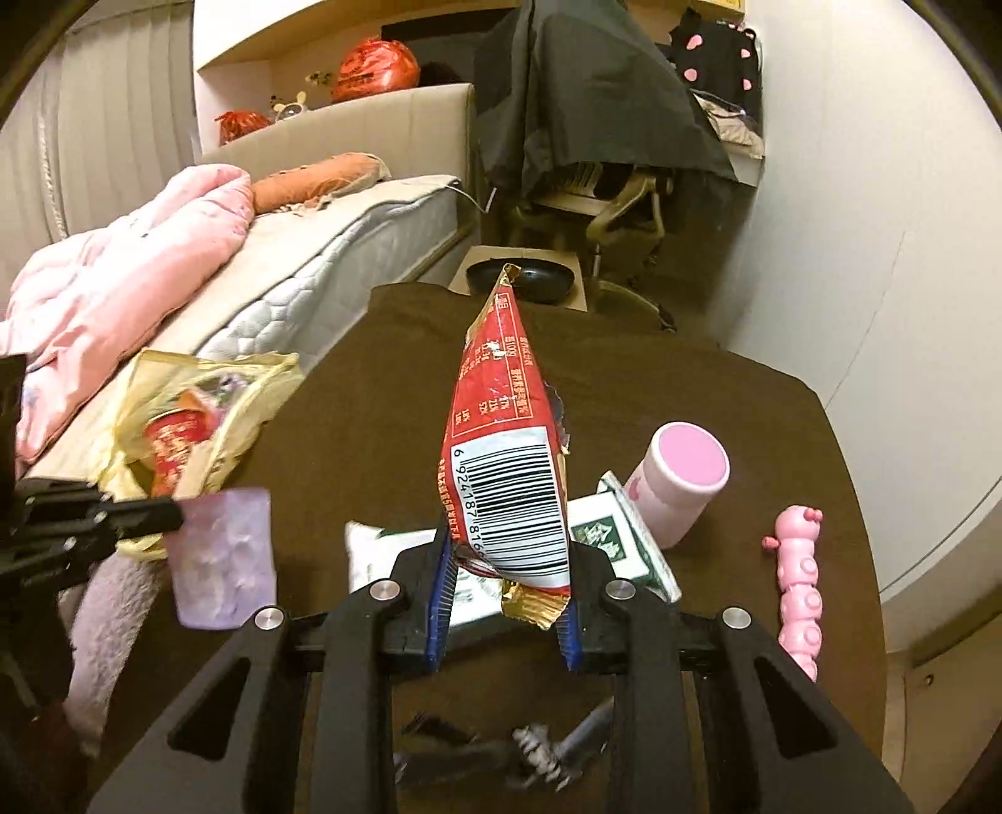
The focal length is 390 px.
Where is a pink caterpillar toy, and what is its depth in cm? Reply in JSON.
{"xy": [799, 583], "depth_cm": 18.1}
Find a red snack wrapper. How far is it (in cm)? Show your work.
Pixel: (509, 451)
Edge pixels: (442, 453), (560, 445)
Apparent span = sqrt((560 - 442)^2 + (453 - 445)^2) = 118 px
Physical span ≈ 2.7 cm
Depth = focal length * physical span / apparent span = 390 * 2.7 / 118 = 8.9 cm
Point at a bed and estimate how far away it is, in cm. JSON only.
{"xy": [351, 251], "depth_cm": 63.0}
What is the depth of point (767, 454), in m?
0.285
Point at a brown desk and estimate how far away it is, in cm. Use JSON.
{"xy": [389, 401], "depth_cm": 29.7}
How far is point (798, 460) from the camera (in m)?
0.282
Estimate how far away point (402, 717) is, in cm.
14.6
